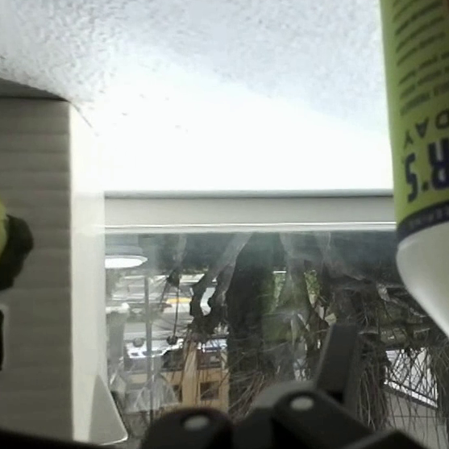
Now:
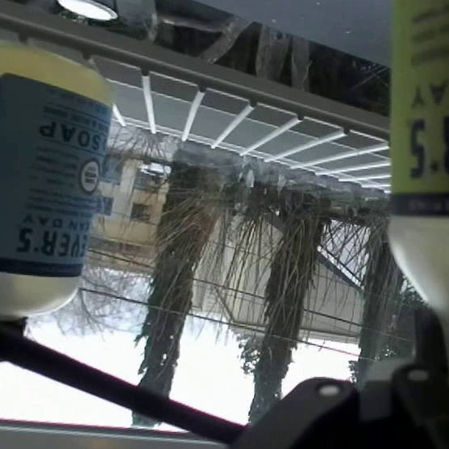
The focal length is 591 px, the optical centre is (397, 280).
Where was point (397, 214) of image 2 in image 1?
moved
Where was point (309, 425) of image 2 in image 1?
on the gripper
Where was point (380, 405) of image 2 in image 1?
on the gripper
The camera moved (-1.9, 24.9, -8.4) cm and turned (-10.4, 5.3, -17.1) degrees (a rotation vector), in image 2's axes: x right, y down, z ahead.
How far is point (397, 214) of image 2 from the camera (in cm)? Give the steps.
In image 1: it moved, so can't triangulate
Depth ~ 13.4 cm
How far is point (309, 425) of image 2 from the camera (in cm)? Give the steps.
In image 1: it moves with the camera, so can't triangulate
Depth ~ 10.7 cm
